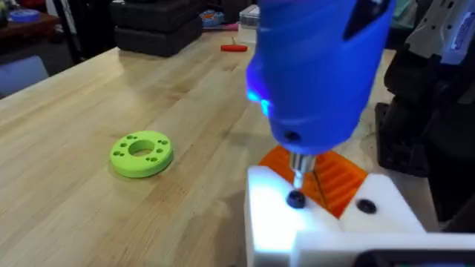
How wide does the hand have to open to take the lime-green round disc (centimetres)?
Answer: ~9 cm
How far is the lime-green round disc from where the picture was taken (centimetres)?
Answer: ~42 cm
